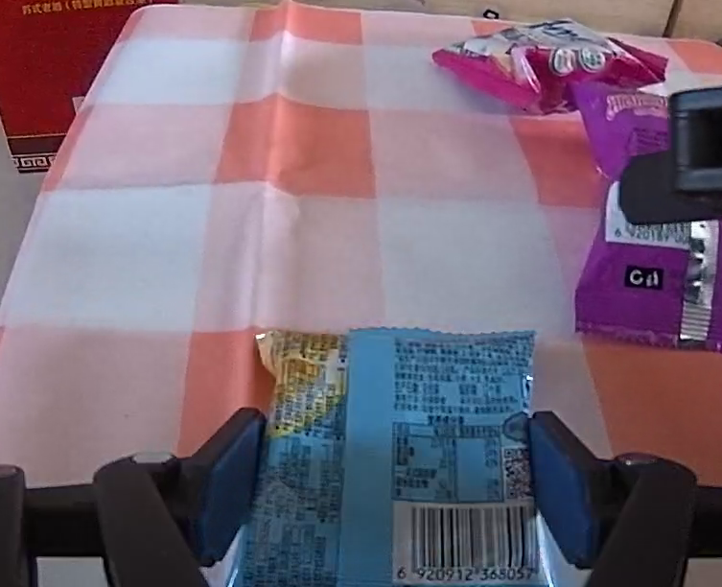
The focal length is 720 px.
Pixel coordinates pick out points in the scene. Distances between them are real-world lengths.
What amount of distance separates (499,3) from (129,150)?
0.678ft

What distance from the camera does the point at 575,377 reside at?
186 millimetres

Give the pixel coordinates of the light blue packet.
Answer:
[407, 465]

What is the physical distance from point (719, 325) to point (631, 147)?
61 mm

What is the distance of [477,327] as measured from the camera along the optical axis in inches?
7.69

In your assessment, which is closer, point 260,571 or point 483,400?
point 260,571

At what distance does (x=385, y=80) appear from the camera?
0.280 meters

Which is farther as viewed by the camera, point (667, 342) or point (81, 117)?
point (81, 117)

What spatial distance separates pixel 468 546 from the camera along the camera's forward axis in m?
0.128

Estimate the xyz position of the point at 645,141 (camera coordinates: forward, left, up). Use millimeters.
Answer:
(205, -88, 47)

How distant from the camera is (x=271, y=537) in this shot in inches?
5.14

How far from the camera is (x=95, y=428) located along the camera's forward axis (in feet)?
0.544

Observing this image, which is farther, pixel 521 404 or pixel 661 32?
pixel 661 32

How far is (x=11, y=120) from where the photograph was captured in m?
0.576

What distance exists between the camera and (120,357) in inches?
7.08

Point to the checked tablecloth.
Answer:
[302, 149]

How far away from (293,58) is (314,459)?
0.650 feet

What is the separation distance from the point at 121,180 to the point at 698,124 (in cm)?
17.9

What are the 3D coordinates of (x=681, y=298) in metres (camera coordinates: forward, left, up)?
(0.192, -0.092, -0.002)
